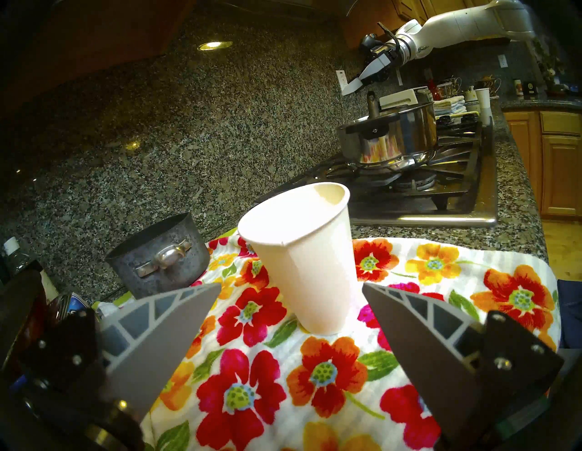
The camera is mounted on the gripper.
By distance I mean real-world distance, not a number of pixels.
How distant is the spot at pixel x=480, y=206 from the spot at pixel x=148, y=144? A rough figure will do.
0.62 m.
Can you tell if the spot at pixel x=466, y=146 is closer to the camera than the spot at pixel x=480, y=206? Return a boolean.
False
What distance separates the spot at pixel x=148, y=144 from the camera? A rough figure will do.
0.46 m.
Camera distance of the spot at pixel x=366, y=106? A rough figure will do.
1.09 m.
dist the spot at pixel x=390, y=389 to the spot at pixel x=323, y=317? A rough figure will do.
0.07 m.
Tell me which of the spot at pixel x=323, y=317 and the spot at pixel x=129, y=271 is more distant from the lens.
The spot at pixel x=129, y=271.
